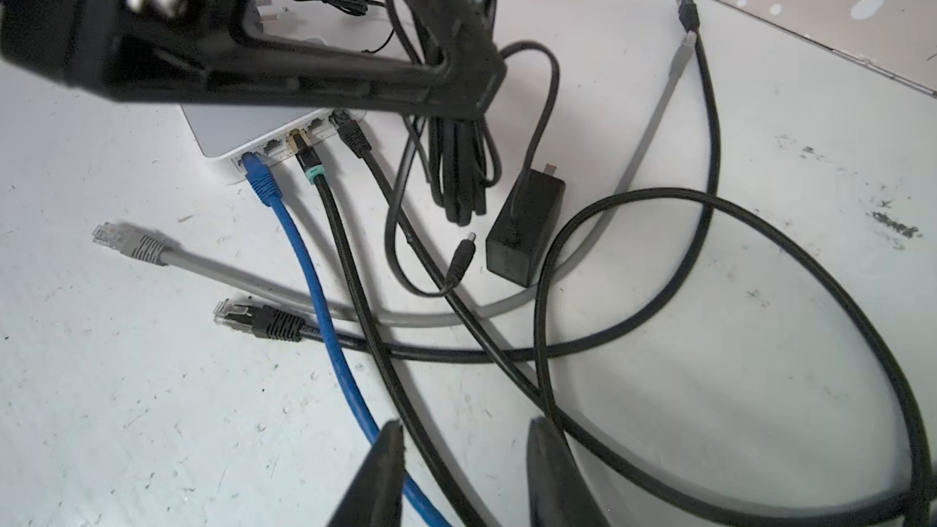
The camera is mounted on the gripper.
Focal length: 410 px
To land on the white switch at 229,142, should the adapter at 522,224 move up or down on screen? up
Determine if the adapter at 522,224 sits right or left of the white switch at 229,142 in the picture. right
